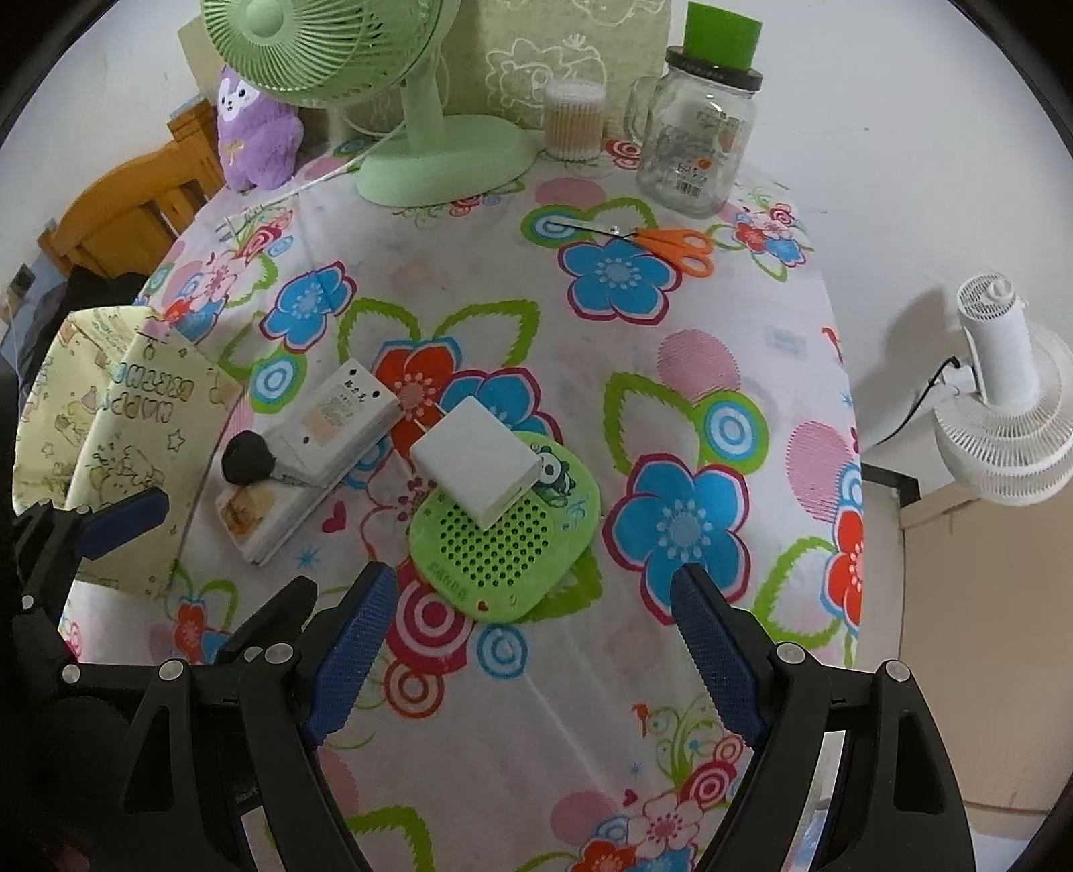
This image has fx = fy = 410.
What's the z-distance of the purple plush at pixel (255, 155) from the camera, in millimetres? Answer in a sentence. The z-distance from the camera to the purple plush at pixel (255, 155) is 287 millimetres.
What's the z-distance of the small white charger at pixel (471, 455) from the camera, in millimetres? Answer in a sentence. The z-distance from the camera to the small white charger at pixel (471, 455) is 177 millimetres.
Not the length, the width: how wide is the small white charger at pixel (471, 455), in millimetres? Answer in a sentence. The physical width of the small white charger at pixel (471, 455) comes out to 49 millimetres.
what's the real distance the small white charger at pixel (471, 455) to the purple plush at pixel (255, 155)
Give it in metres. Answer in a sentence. The vector from the small white charger at pixel (471, 455) to the purple plush at pixel (255, 155) has a length of 0.455 metres.
